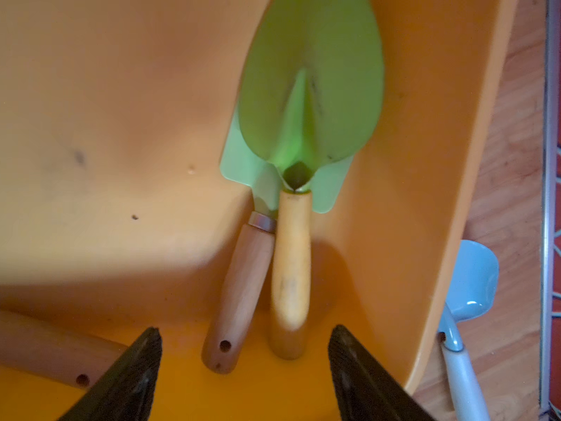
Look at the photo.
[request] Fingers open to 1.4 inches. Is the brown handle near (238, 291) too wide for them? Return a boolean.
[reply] false
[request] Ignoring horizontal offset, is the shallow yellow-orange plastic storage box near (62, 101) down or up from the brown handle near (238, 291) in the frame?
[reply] up
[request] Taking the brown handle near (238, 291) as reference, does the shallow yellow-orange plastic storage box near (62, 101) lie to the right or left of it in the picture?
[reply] left
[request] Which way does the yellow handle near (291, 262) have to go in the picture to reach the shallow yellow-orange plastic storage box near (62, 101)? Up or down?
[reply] up
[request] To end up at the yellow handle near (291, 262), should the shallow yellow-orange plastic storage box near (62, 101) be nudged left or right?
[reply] right
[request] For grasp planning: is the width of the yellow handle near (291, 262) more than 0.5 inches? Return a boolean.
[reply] true
